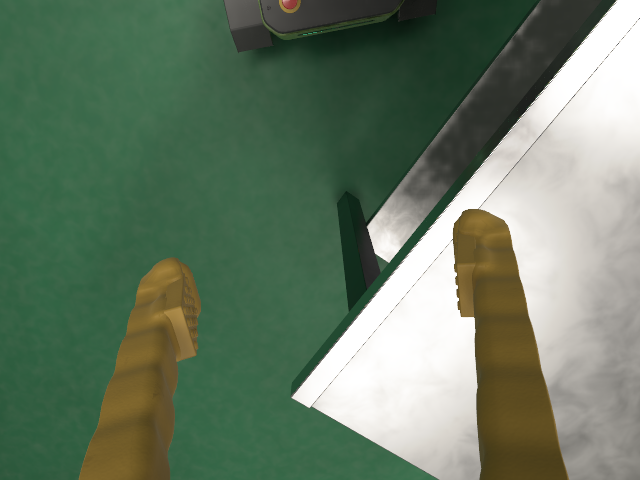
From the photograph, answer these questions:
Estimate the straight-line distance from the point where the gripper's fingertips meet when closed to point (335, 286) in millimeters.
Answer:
1318

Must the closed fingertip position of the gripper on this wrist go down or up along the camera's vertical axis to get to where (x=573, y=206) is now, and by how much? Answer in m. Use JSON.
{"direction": "up", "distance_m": 0.044}

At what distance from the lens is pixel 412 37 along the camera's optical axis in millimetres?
1231

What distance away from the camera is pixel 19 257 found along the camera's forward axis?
1.46 m

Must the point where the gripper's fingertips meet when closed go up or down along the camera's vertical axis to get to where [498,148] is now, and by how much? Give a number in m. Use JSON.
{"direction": "up", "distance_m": 0.101}

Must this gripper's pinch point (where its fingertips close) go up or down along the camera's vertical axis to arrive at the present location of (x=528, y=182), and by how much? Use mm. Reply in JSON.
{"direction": "up", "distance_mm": 69}

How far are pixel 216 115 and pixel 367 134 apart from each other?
0.44m

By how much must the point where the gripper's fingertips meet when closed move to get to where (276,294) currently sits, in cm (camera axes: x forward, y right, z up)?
(132.0, -14.4, -17.0)

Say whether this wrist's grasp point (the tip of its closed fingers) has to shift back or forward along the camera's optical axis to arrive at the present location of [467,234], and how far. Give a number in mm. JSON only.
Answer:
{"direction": "back", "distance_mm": 23}

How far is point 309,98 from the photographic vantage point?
128.6 cm

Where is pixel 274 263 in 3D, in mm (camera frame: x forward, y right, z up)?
(1457, -146, -75)

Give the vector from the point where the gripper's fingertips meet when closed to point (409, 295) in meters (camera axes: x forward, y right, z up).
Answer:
(0.343, 0.101, -0.054)

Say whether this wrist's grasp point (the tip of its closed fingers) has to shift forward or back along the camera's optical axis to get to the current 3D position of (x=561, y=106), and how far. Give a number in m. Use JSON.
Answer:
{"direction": "forward", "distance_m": 0.268}

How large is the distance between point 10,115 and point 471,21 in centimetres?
132.0

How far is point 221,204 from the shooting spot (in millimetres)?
1392

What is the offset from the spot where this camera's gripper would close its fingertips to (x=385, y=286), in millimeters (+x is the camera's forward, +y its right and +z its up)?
(334, 72, -43)

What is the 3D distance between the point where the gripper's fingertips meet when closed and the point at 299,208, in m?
1.23

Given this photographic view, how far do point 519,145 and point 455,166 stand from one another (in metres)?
0.63

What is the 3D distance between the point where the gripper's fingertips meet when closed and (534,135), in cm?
36.7

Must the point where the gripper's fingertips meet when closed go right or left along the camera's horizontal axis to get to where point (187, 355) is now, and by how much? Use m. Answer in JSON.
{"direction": "left", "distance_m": 0.042}
